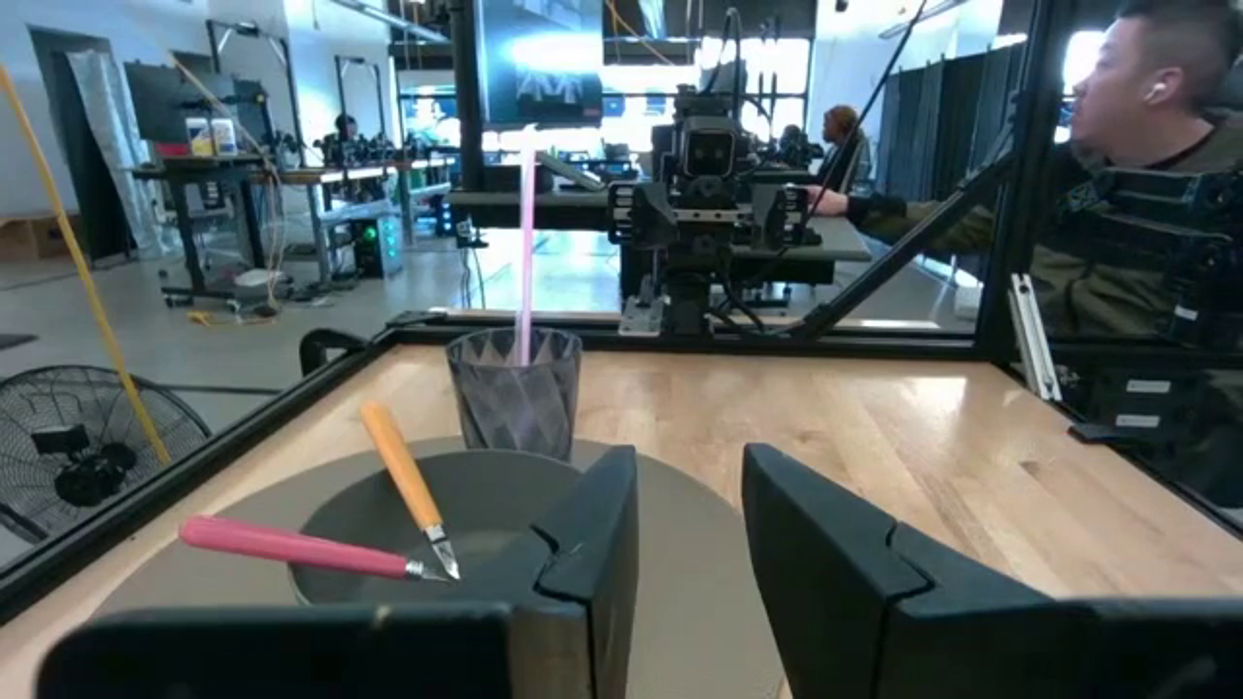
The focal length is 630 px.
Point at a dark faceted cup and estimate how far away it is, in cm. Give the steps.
Location: (515, 399)
Endpoints: (455, 384), (575, 396)
Apparent size = √((575 - 455)² + (396 - 384)²) = 121 px
True size ≈ 8.1 cm
Depth = focal length · true size / apparent size = 630 · 8.1 / 121 = 42.2 cm
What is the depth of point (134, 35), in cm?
442.6
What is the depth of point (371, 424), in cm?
39.6
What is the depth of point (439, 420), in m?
0.60
